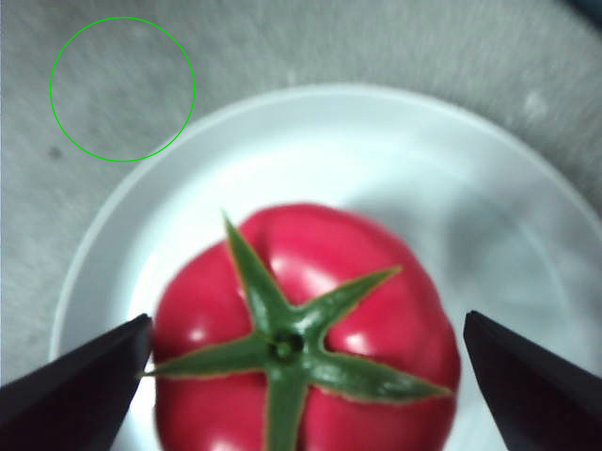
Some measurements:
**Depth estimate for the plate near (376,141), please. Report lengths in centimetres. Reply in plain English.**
I'd estimate 15.0cm.

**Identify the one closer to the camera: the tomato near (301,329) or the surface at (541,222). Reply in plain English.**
The tomato near (301,329).

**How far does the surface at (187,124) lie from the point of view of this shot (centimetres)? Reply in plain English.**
17.0cm from the camera.

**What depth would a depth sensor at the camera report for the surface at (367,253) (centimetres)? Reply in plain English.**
Looks like 9.0cm.

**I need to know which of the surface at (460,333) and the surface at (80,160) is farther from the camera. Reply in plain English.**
I think the surface at (80,160).

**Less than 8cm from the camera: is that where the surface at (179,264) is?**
no

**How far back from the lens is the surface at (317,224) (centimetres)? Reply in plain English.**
Maybe 9.5cm.

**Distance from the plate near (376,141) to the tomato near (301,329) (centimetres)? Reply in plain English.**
I'd say 8.5cm.

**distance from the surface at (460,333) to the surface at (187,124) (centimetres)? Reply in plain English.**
They're about 12.8cm apart.

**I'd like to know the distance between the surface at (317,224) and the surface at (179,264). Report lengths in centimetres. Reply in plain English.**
They're about 8.3cm apart.

